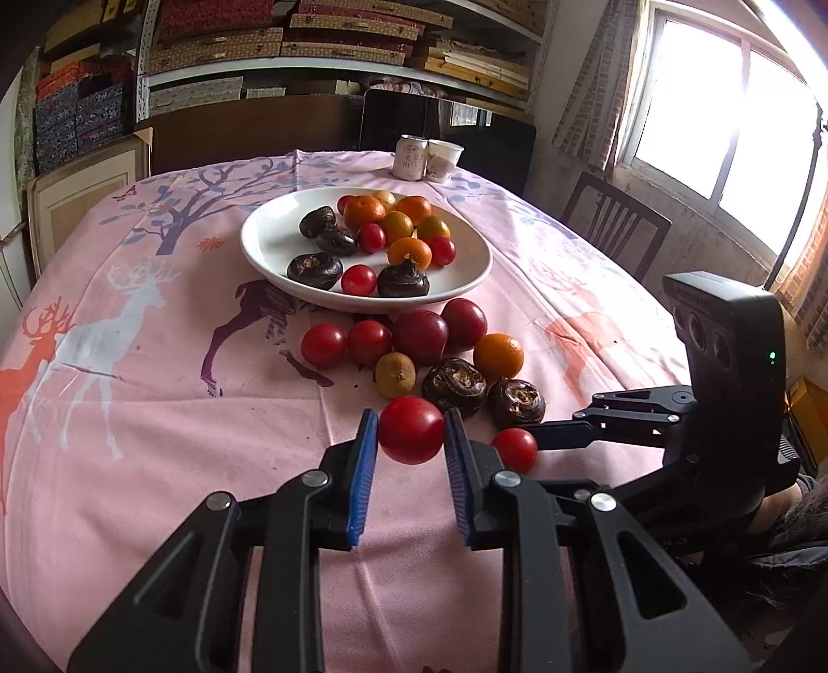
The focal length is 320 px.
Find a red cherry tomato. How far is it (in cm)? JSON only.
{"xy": [411, 429], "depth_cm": 11.7}
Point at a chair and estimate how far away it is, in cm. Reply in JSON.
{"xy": [615, 228], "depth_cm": 82.9}
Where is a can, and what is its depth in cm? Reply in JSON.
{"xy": [411, 157], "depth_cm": 55.0}
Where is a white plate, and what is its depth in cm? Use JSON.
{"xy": [269, 243], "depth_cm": 29.0}
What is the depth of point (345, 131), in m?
1.092
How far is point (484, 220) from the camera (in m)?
0.475
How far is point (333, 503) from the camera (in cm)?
7.3
